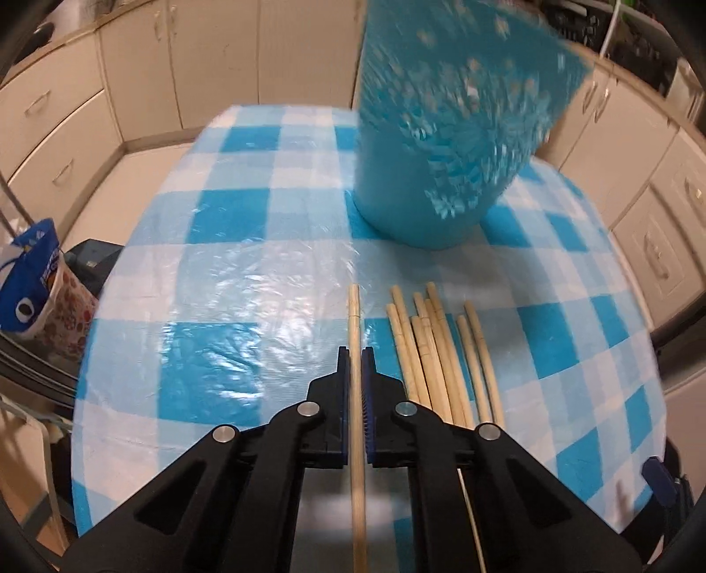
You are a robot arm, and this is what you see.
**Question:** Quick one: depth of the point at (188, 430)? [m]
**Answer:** 0.103 metres.

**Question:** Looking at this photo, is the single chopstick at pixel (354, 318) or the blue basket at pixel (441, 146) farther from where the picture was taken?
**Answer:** The single chopstick.

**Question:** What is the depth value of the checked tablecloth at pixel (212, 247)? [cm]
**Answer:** 16.1 centimetres.

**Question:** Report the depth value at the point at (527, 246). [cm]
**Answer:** 21.0 centimetres.

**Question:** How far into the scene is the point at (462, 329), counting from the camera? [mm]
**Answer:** 156 millimetres.

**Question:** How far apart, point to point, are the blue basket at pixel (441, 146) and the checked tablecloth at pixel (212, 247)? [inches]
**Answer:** 5.9 inches.

